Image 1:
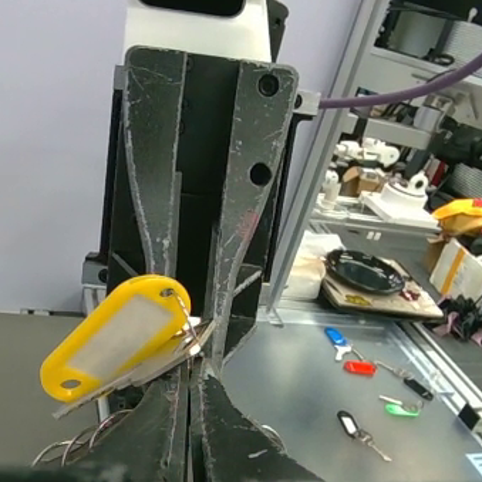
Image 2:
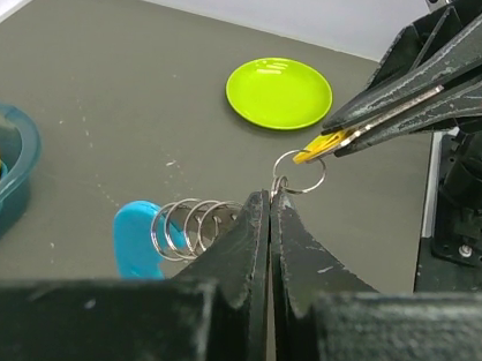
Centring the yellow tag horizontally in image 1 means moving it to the right.
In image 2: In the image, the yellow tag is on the right.
